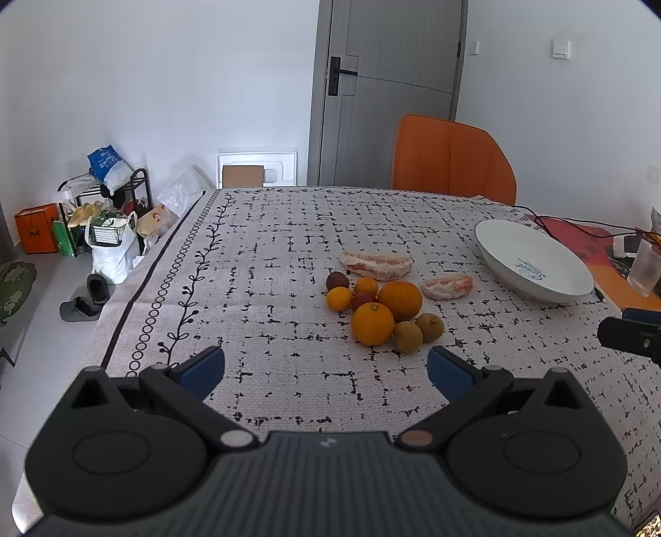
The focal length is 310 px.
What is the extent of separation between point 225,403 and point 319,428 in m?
0.069

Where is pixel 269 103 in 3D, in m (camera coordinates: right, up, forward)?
(-0.318, 0.939, 1.470)

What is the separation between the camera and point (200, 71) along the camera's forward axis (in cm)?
129.6

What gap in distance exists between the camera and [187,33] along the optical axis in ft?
3.747

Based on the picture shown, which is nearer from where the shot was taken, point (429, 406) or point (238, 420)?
point (238, 420)

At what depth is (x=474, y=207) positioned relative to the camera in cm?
57.6

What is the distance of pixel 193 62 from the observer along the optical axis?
1254 mm

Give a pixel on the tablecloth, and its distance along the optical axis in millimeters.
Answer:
(265, 256), 359 millimeters

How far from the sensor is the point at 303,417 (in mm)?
197

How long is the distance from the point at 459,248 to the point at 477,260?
3.5 centimetres

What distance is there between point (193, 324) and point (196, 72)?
1.660 m

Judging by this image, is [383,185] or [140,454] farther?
[383,185]

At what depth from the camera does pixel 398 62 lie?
1.391m

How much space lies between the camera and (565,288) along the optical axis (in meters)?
0.345

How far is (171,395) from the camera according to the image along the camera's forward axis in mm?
72

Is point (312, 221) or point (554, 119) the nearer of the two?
point (312, 221)

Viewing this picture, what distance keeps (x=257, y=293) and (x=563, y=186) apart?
3.872 ft

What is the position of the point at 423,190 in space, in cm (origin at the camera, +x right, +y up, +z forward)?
(26.7, 24.1, 81.2)
